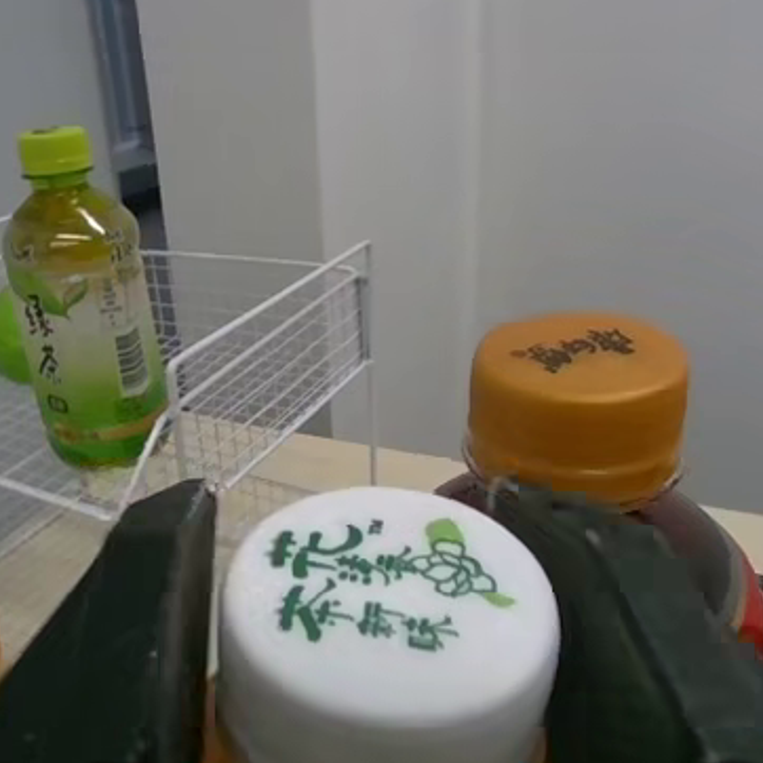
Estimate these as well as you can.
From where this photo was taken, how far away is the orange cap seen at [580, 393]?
11.0 cm from the camera.

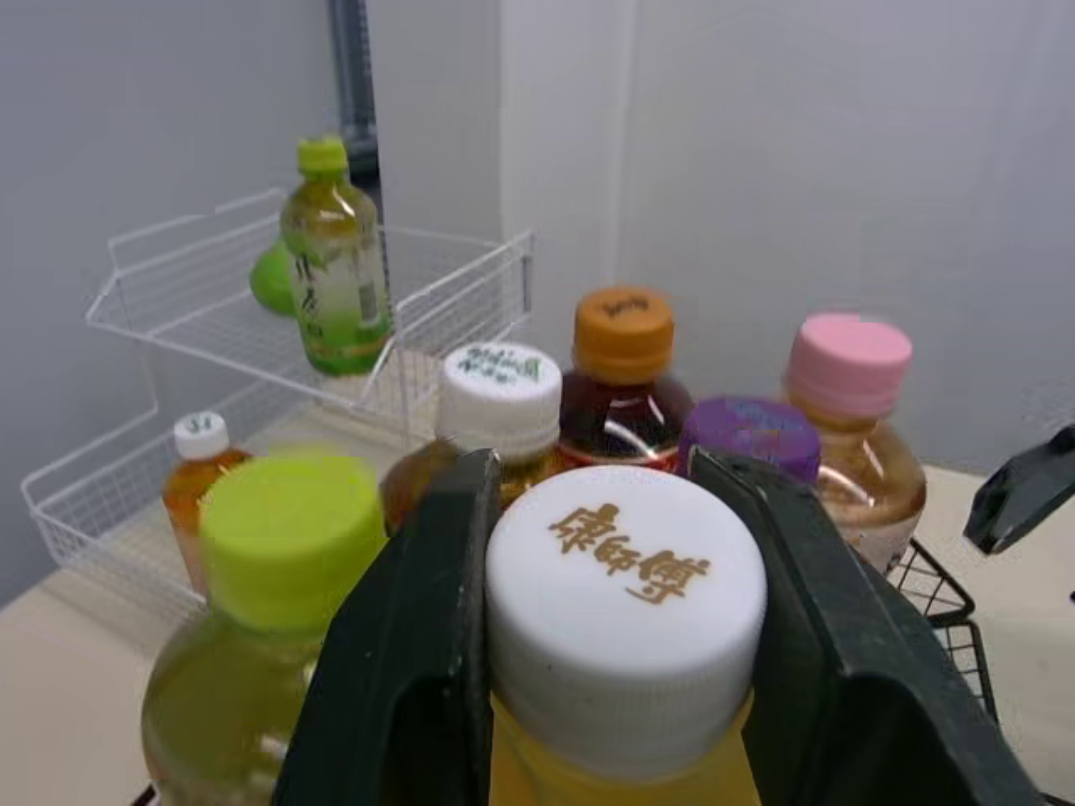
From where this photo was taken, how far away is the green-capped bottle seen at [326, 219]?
41.9 cm from the camera.

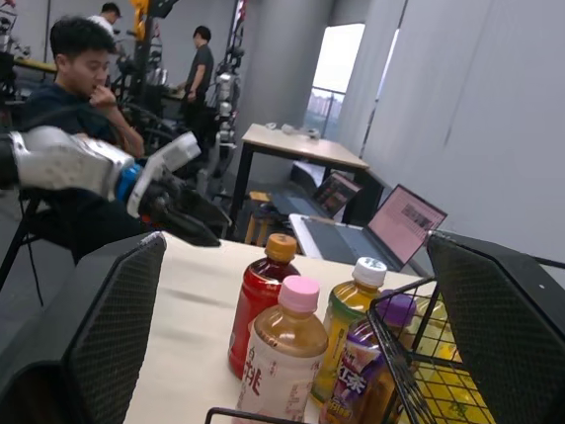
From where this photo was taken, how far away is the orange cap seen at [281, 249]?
39.2 cm from the camera.

